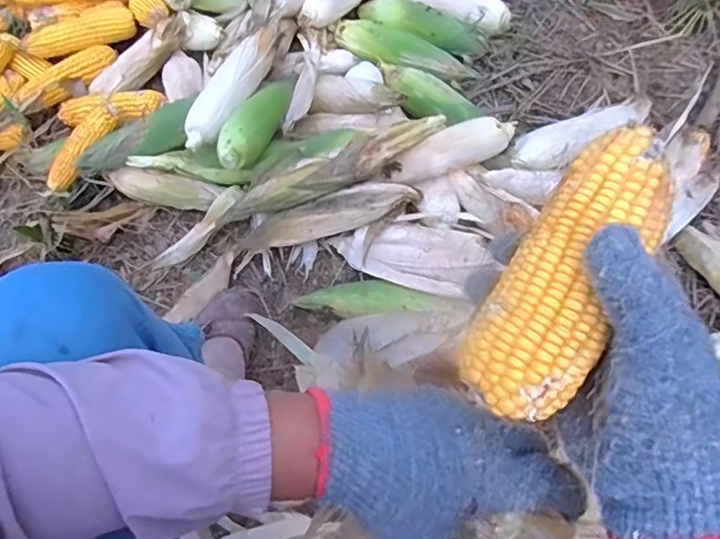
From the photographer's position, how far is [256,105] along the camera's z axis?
784mm

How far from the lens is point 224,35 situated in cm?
100.1

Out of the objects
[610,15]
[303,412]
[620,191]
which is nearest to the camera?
[620,191]

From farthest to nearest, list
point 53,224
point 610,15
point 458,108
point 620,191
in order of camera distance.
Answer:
point 610,15 → point 458,108 → point 53,224 → point 620,191

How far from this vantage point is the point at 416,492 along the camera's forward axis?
1.016ft

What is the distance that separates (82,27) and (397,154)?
2.379 ft

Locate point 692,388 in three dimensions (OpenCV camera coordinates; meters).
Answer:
(0.134, 0.048, 0.237)

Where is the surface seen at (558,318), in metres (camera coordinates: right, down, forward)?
(0.089, 0.022, 0.259)

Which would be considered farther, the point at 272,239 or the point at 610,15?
the point at 610,15

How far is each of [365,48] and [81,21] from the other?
57.5cm

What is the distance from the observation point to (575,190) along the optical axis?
27.3cm

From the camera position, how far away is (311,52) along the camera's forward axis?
3.075 feet

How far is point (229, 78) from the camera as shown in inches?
32.85

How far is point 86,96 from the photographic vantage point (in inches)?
38.60

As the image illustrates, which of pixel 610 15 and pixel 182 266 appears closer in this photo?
pixel 182 266

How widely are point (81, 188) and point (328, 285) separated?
0.444 metres

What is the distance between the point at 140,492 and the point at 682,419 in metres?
0.249

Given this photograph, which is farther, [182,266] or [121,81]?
[121,81]

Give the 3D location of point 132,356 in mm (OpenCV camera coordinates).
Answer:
(-136, 52, 321)

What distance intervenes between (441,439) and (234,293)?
0.564 m

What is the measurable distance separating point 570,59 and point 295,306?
679 millimetres

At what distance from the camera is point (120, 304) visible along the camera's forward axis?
0.368 meters

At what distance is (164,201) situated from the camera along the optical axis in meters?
0.897
